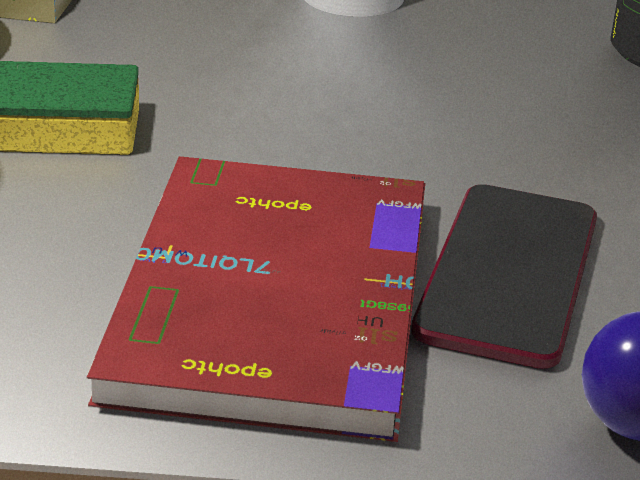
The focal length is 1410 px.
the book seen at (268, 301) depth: 26.4 inches.
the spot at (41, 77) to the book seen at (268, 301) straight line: 9.6 inches.
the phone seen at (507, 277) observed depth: 28.1 inches.
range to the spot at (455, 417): 24.8 inches.
